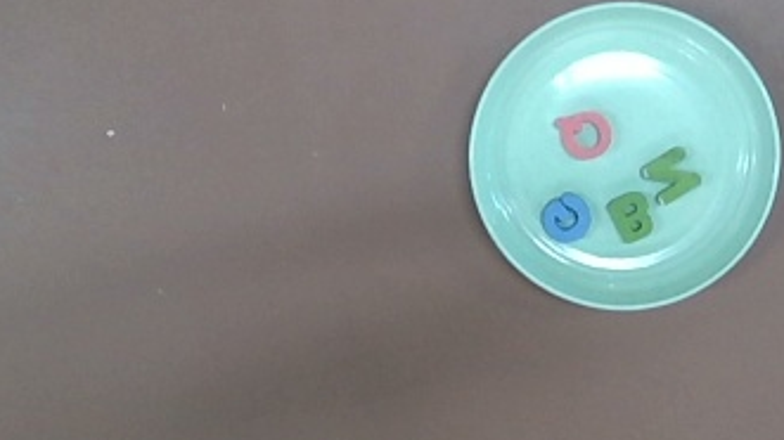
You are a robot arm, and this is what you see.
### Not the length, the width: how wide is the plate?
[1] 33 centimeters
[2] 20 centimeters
2

